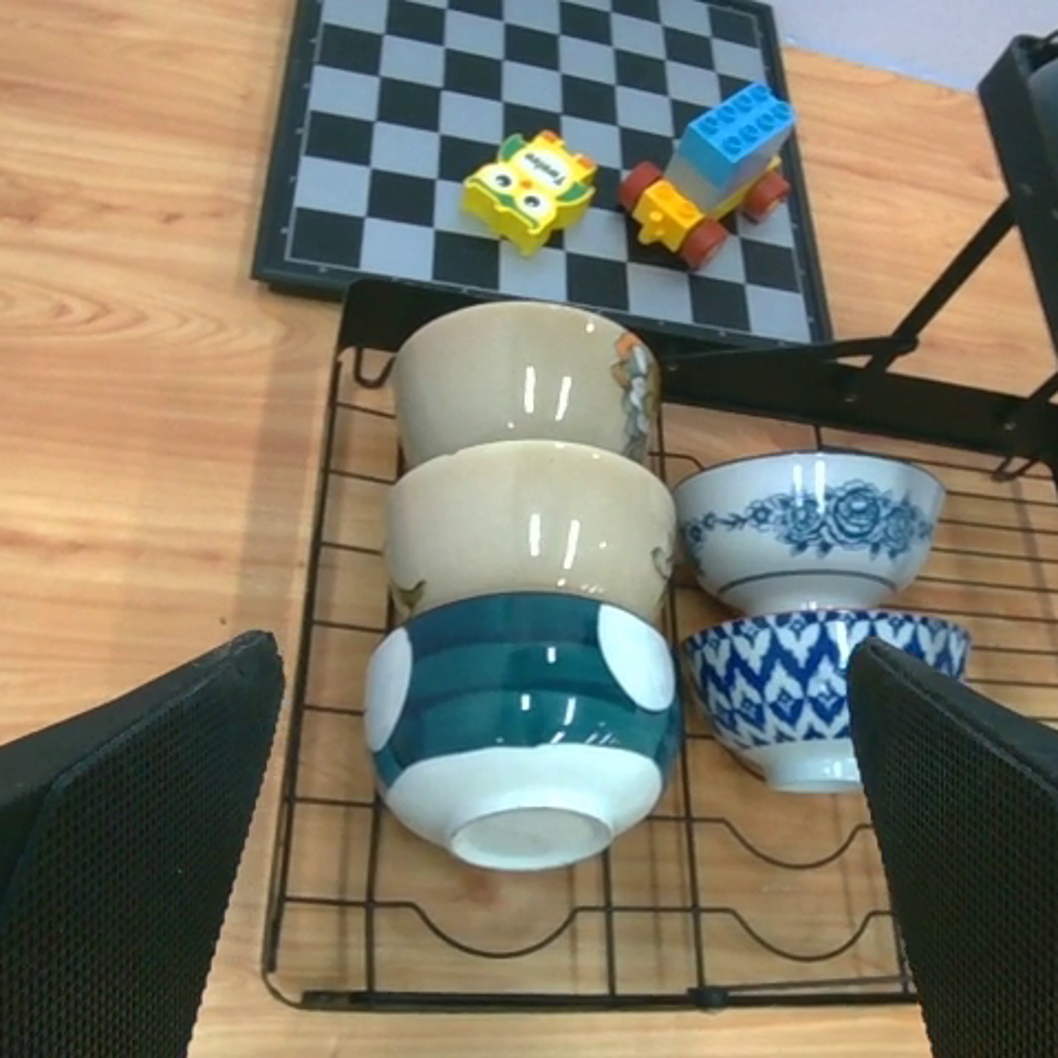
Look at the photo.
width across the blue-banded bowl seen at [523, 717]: 11 cm.
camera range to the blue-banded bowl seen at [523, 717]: 29 cm.
